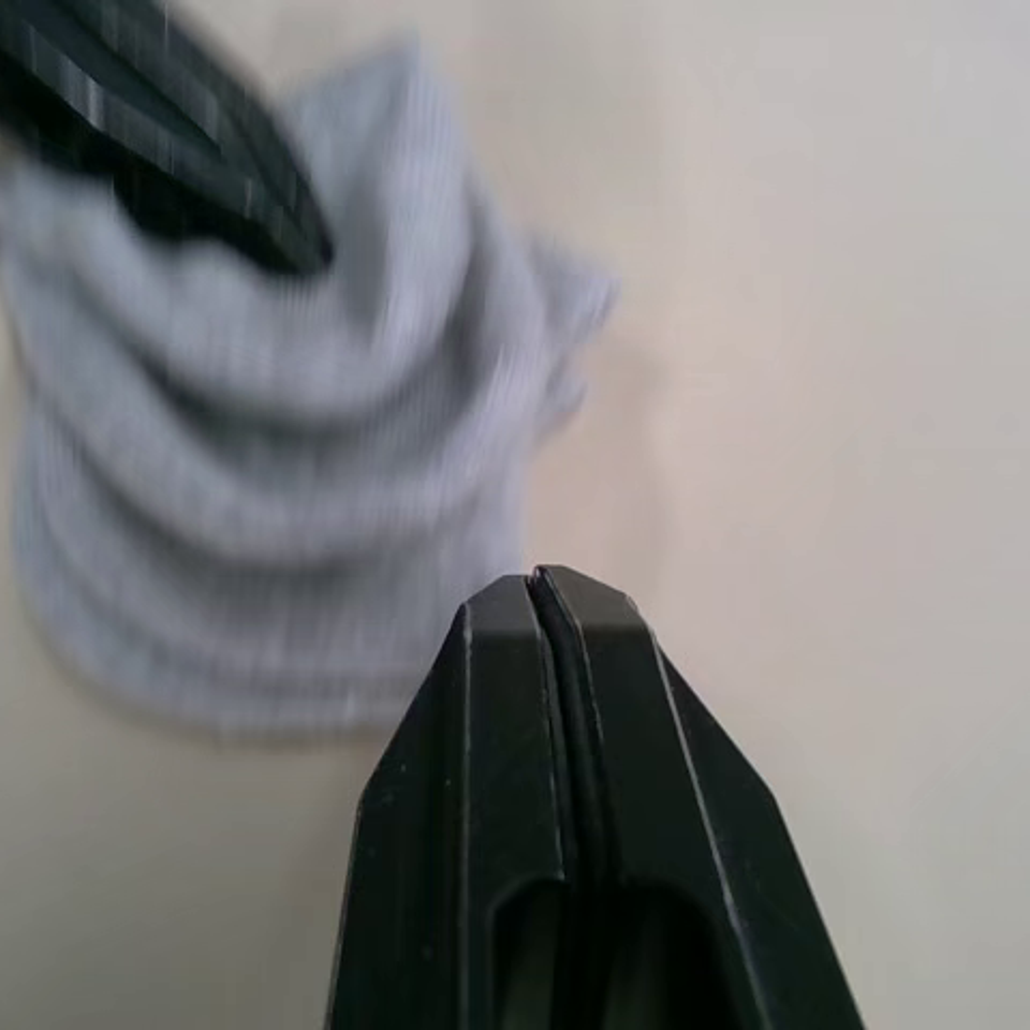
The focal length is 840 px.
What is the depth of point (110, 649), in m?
0.105
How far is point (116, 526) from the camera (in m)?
0.110
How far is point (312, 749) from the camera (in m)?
0.100
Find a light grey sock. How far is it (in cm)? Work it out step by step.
Location: (273, 477)
Edges: (29, 412), (574, 372)
Size in the image = √((574 − 29)² + (412 − 372)²) = 546 px
Physical size ≈ 7.8 cm
Depth = focal length × physical size ÷ size in the image = 840 × 7.8 ÷ 546 = 12.0 cm
